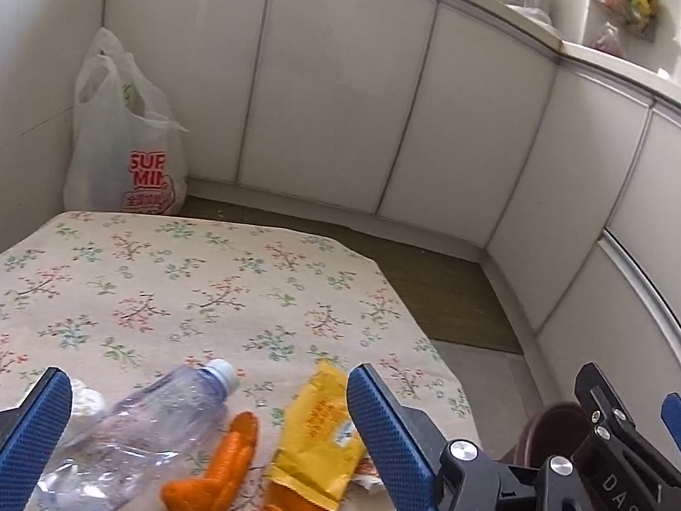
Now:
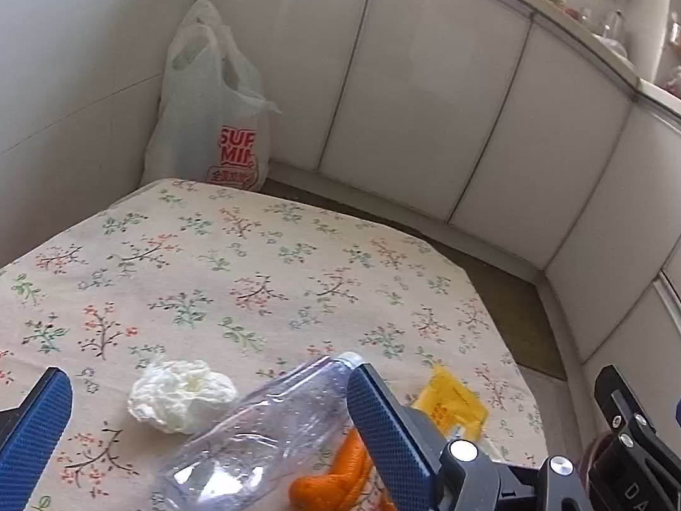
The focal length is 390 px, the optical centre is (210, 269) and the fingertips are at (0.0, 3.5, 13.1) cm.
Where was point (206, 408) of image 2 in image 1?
[75, 421]
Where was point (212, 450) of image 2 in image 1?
[74, 458]
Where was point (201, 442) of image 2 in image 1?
[63, 451]
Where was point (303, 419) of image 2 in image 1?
[161, 426]
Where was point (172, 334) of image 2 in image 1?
[57, 358]
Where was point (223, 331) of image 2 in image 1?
[105, 350]
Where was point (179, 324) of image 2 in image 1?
[64, 347]
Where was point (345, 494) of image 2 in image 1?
[214, 498]
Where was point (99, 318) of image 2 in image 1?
out of view
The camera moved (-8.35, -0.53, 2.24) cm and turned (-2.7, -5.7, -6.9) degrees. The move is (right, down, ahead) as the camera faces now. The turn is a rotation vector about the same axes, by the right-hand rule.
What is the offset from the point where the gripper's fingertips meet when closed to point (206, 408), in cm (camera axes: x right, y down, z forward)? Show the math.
Match in image 1: (75, 421)
Lens distortion: too large to triangulate
Depth ≈ 25.3 cm
Right of the camera ≈ -0.2 cm
Down from the camera ≈ 9.4 cm
Offset = (right, down, depth) - fingertips = (-0.2, 9.4, 25.3) - (0.0, 3.5, 13.1) = (-0.2, 5.9, 12.2) cm
Would the fingertips close on that exact spot? no
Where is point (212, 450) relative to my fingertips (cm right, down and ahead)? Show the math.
Match in image 1: (74, 458)
Lens distortion: too large to triangulate
Depth ≈ 22.1 cm
Right of the camera ≈ 0.1 cm
Down from the camera ≈ 11.1 cm
Offset = (right, down, depth) - fingertips = (0.1, 11.1, 22.1) - (0.0, 3.5, 13.1) = (0.1, 7.6, 9.0) cm
Would the fingertips close on that exact spot? no
